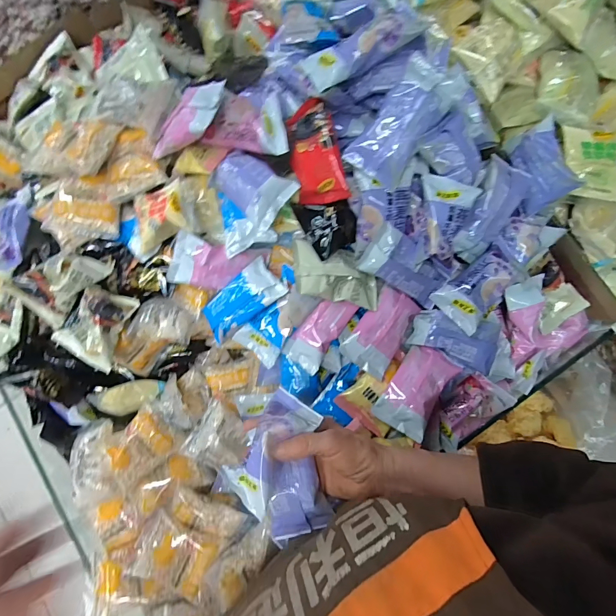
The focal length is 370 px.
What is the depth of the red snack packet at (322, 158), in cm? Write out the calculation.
Endpoints: (306, 100), (331, 204)
True size ≈ 11.8 cm
Size in the image = √((331 − 306)² + (204 − 100)²) = 107 px
Depth = focal length × true size / size in the image = 370 × 11.8 / 107 = 40.8 cm
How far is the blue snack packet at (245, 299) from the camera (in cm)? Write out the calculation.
Endpoints: (211, 331), (279, 279)
True size ≈ 10.7 cm
Size in the image = √((279 − 211)² + (331 − 279)²) = 86 px
Depth = focal length × true size / size in the image = 370 × 10.7 / 86 = 46.0 cm
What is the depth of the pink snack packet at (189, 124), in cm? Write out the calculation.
Endpoints: (214, 81), (167, 156)
True size ≈ 10.2 cm
Size in the image = √((214 − 167)² + (156 − 81)²) = 89 px
Depth = focal length × true size / size in the image = 370 × 10.2 / 89 = 42.4 cm
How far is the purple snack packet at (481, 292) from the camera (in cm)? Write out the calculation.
Endpoints: (504, 258), (450, 319)
True size ≈ 10.0 cm
Size in the image = √((504 − 450)² + (319 − 258)²) = 81 px
Depth = focal length × true size / size in the image = 370 × 10.0 / 81 = 45.7 cm
